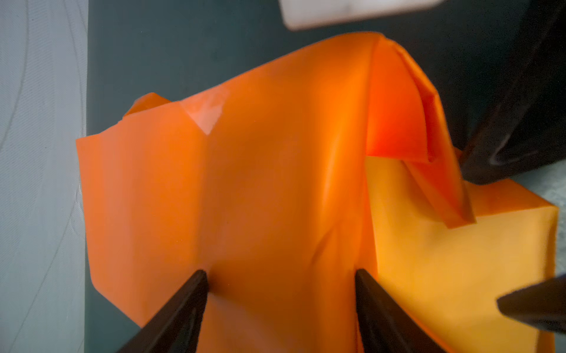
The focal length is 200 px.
distance camera the spot at <474, 202>
Roughly is fine.
10cm.

What's the z-distance of the spot at <232, 271> from the camera? Roughly is fine.
9cm.

Estimate the distance between the camera and the spot at <188, 66>. Roughly is fine.
20cm.

